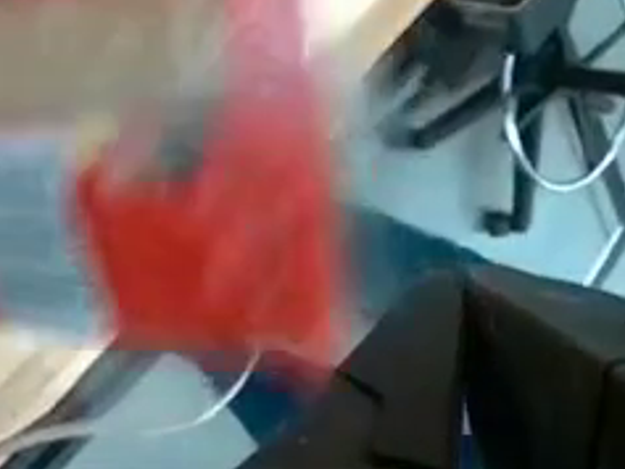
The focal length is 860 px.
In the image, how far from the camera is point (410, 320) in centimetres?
8.6

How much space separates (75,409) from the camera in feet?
1.188

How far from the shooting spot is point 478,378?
0.292 feet

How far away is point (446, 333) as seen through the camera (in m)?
0.082

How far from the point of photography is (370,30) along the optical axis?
419 millimetres

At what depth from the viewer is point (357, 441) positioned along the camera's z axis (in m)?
0.063

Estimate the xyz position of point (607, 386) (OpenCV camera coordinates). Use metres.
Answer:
(0.022, 0.011, 0.064)

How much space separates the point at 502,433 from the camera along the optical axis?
7.6 cm

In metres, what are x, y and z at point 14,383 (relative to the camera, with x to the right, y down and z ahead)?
(-0.112, 0.056, 0.340)

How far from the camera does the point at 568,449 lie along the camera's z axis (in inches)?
2.31

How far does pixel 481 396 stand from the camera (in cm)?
8.8
